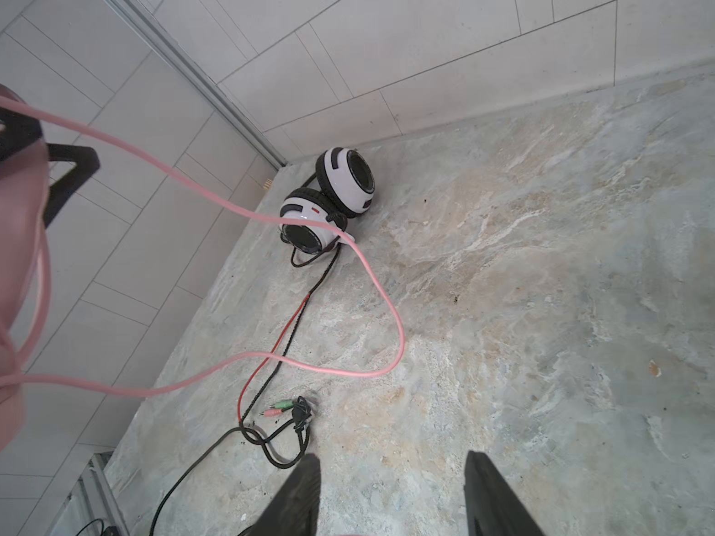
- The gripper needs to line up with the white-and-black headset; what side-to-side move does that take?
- Left: 3.2 inches.
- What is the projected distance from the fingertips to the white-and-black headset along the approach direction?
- 15.8 inches.
